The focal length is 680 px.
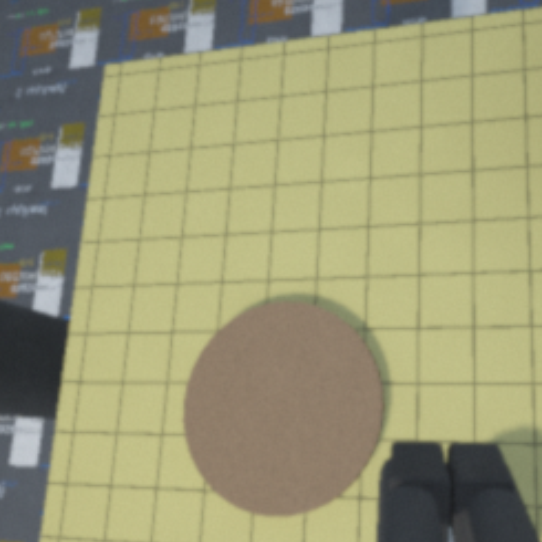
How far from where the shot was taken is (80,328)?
1.169 ft

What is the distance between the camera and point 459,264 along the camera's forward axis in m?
0.288

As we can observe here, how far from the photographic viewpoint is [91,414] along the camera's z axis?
1.117 feet

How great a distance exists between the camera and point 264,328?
1.025ft
